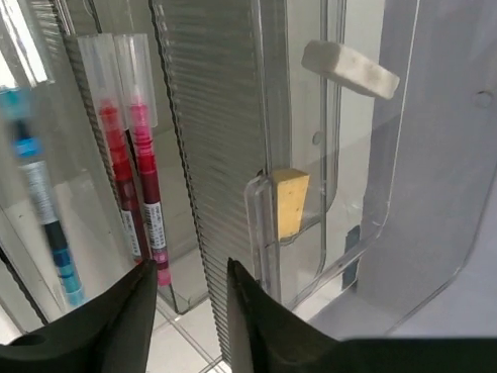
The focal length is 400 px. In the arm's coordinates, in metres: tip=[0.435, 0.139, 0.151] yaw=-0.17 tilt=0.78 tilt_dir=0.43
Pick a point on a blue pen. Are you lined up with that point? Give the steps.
Blue pen: at (12, 100)
Going straight down, the gripper lands at: (58, 169)
Gap right in the image ≈ -0.019 m
Gap up in the image ≈ 0.043 m
Image right, in the arm's axes = (cos(yaw), sin(yaw)) = (cos(-0.17), sin(-0.17)) = (0.986, -0.169)
Image up, in the arm's axes = (-sin(yaw), cos(yaw)) = (0.169, 0.986)
Move = gap right × image right + gap up × image up = -0.019 × (0.986, -0.169) + 0.043 × (0.169, 0.986) = (-0.011, 0.046) m
New position = tip + move = (0.435, 0.139) + (-0.011, 0.046) = (0.424, 0.185) m
Distance to move = √((-0.011)² + 0.046²) = 0.047 m
Lined up (within 0.02 m)? 0.047 ≥ 0.02, so no
